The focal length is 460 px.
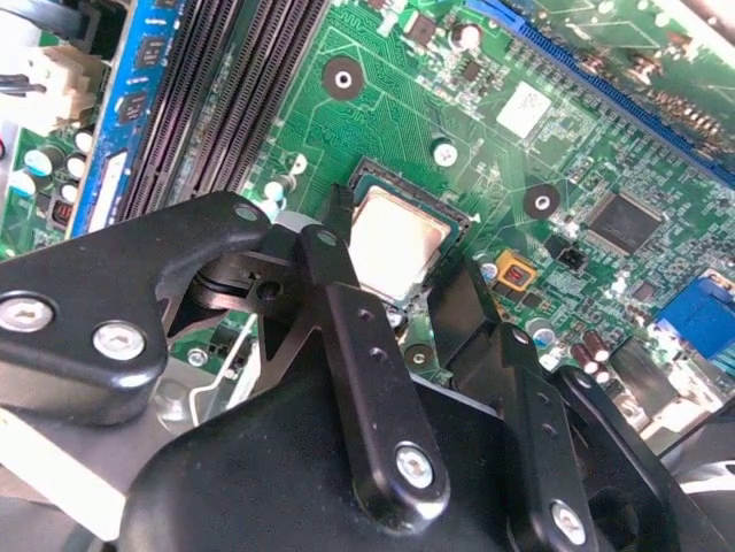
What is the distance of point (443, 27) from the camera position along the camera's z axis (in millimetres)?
127

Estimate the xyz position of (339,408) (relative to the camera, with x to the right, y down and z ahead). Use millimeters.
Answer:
(-4, 22, 74)

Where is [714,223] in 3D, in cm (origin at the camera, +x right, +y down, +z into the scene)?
(12.0, -1.7, 15.5)

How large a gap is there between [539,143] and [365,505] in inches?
4.76

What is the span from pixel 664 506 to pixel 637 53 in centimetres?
8.8

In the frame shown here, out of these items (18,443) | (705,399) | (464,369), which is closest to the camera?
(18,443)

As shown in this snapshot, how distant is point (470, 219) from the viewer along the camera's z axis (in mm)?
154

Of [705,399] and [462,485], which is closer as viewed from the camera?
[462,485]

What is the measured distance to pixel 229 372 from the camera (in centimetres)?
17.2

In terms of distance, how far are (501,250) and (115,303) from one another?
0.412 ft

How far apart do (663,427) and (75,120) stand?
215 mm

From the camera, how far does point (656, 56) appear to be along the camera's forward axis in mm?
81

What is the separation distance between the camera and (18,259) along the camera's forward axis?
6.6 cm

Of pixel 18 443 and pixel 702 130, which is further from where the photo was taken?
pixel 702 130

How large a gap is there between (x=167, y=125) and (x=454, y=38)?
0.286ft

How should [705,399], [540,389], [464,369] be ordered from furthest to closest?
[705,399] > [464,369] > [540,389]

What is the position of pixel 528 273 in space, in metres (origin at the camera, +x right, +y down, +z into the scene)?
(0.056, 0.000, 0.157)

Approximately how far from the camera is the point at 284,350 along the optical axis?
0.100m

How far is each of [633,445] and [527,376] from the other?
1.17 inches

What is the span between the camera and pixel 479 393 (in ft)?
0.363

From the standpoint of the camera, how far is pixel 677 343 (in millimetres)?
173

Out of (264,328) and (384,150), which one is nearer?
(264,328)

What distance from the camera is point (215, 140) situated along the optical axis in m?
0.139
